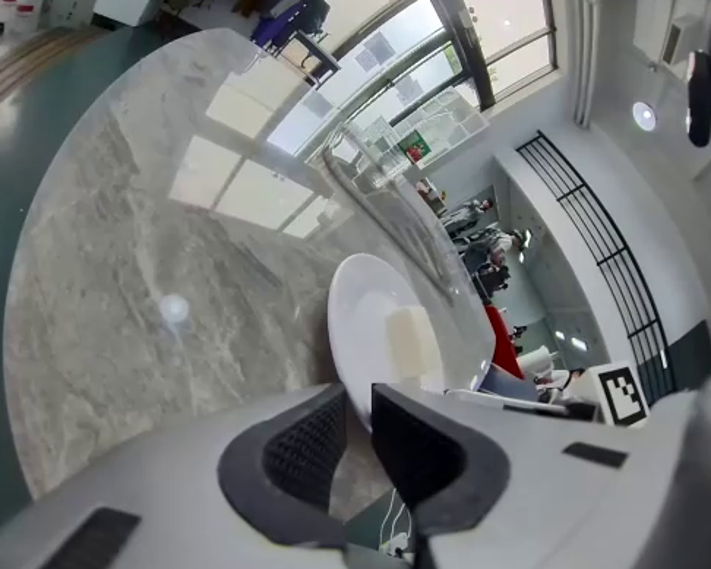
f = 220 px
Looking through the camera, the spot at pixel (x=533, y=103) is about 2.771m away.
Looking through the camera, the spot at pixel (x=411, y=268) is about 0.306m away.
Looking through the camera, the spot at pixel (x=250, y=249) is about 0.108m away.
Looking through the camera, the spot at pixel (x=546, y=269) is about 4.542m away.
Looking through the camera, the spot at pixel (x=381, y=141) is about 2.693m away.
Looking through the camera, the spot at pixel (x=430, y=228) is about 0.640m away.
